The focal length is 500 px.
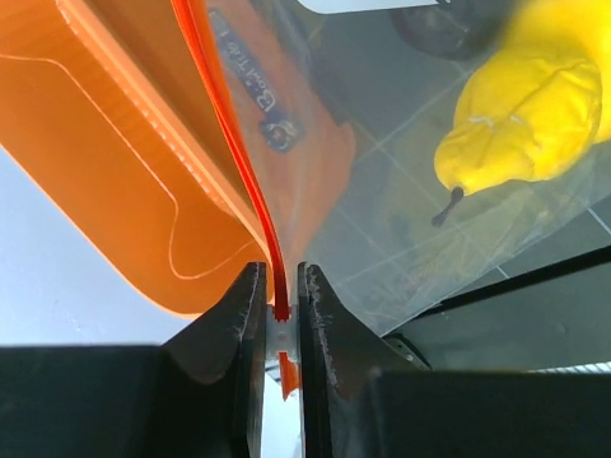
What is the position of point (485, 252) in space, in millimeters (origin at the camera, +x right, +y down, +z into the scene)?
(163, 21, 455)

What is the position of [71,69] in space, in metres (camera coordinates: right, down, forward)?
(-0.258, -0.177, 0.535)

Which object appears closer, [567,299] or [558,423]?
[558,423]

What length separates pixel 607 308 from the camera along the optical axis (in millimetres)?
441

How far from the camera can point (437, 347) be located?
0.615 meters

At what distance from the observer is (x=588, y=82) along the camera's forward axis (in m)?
0.243

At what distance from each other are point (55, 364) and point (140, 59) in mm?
303

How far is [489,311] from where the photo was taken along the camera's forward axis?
52.2 cm

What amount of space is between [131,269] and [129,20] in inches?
12.09

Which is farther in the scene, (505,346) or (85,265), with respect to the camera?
(85,265)

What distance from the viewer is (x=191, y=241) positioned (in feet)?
1.906

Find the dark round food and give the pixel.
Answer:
(462,10)

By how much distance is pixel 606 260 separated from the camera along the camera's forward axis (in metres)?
0.412

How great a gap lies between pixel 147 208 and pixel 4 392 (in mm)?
556

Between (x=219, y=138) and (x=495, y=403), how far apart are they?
12.55 inches

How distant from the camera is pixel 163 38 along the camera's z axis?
32.4 cm

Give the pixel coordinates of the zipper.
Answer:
(220, 110)

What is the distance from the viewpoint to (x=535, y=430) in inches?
1.41

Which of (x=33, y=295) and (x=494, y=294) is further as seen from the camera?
(x=33, y=295)
